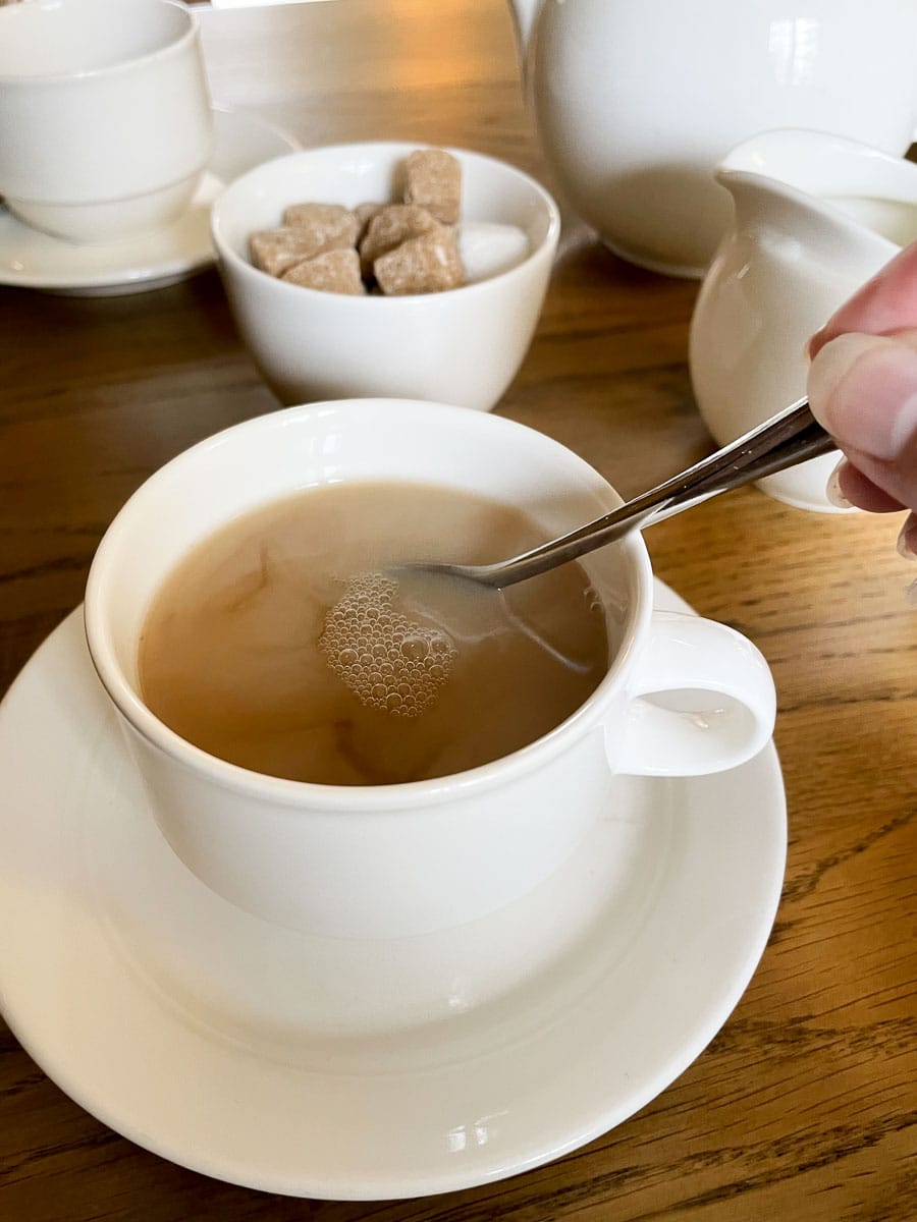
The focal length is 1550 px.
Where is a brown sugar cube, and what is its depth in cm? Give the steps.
Location: (421, 265)
Endpoints: (377, 279), (457, 253)
Apparent size = √((457 − 377)² + (279 − 253)²) = 84 px
True size ≈ 2.0 cm
Depth = focal length × true size / apparent size = 1550 × 2.0 / 84 = 36.9 cm
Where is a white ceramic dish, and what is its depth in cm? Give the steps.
Location: (385, 326)
Endpoints: (221, 268), (542, 301)
Apparent size = √((542 − 221)² + (301 − 268)²) = 323 px
True size ≈ 7.6 cm
Depth = focal length × true size / apparent size = 1550 × 7.6 / 323 = 36.5 cm
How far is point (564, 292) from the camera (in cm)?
44.6
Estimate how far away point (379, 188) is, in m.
0.412
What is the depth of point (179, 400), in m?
0.400
